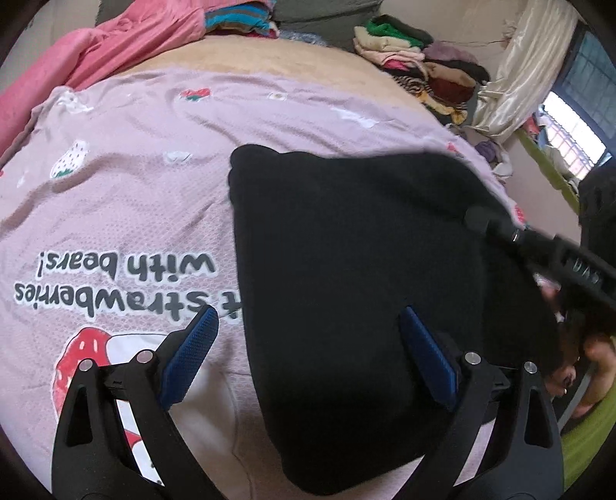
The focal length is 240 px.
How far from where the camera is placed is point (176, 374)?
64mm

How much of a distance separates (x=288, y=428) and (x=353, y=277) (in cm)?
8.9

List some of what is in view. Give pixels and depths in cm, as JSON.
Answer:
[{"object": "black garment", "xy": [347, 308], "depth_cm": 11.9}, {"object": "pink sheet", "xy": [135, 192], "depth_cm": 17.4}]

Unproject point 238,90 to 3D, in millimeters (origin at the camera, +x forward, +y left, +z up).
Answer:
(354, 126, 284)

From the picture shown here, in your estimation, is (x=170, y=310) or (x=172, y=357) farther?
(x=170, y=310)

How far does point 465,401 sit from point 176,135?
332 mm

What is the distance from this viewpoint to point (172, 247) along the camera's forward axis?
160 millimetres

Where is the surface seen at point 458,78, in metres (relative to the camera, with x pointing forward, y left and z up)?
(1.120, -1.080, 1.199)

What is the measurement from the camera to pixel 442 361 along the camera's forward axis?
6.7 centimetres

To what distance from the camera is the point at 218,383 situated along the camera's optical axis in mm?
123

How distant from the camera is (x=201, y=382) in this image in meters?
0.120

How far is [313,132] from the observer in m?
0.305

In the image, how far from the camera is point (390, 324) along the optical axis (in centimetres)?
11.5

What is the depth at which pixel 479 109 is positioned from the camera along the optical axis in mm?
1203

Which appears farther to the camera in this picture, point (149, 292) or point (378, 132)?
point (378, 132)

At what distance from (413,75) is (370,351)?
1.637 metres

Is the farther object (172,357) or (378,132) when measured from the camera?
(378,132)

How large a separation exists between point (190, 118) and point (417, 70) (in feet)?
4.966
